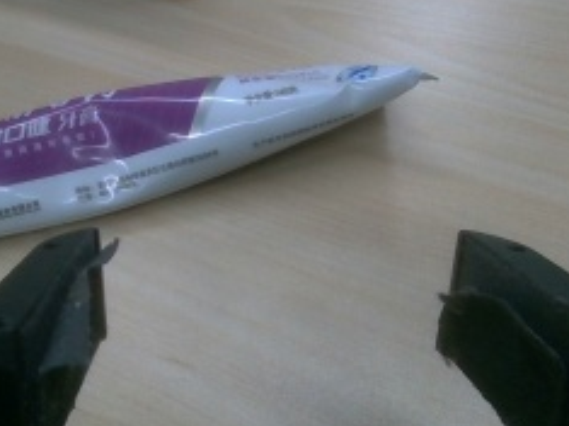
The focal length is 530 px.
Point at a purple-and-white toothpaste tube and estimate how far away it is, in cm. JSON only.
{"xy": [78, 156], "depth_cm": 15.9}
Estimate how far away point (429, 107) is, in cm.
19.1
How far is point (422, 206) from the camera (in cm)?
16.7
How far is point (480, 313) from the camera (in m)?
0.08
